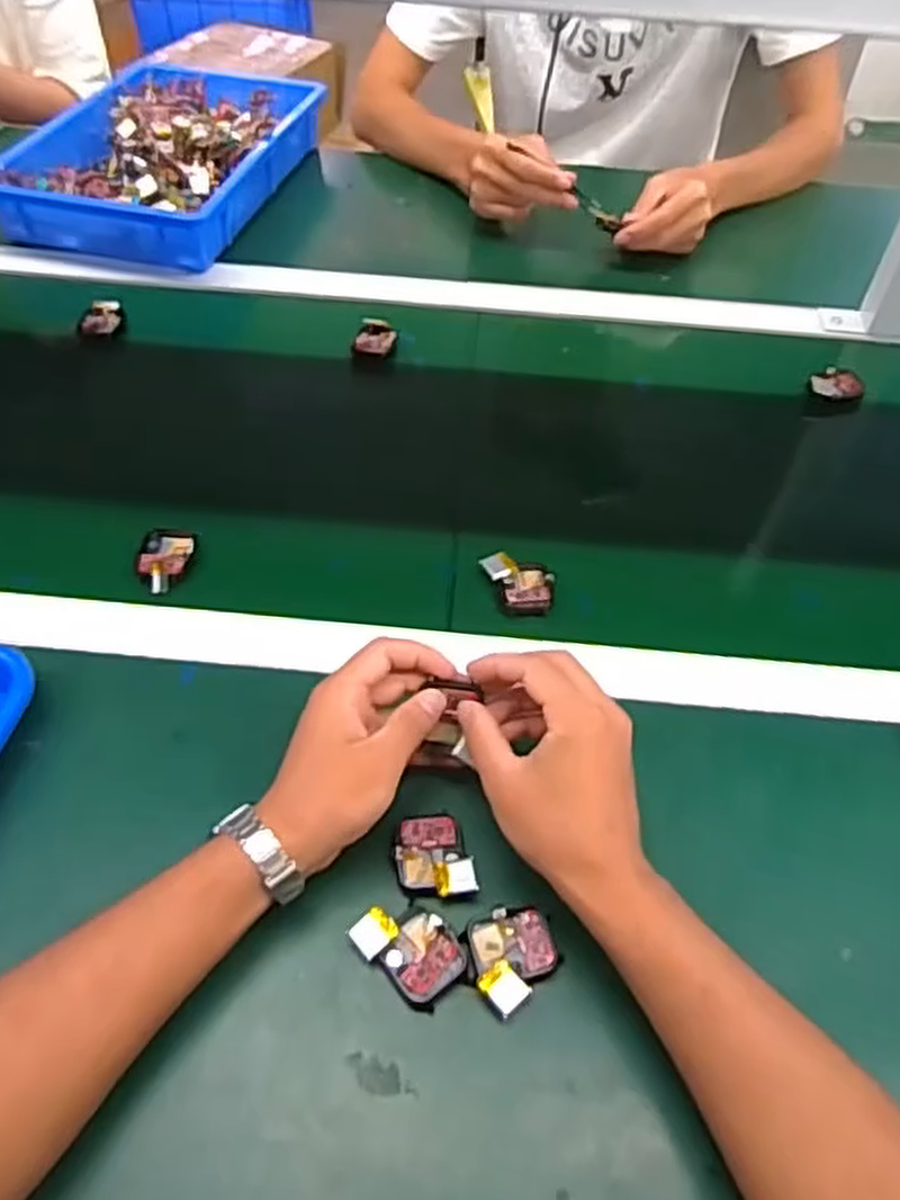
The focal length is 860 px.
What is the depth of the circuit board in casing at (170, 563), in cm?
60.2
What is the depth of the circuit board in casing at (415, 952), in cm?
44.5
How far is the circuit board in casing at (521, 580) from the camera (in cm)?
60.4
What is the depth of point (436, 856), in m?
0.468
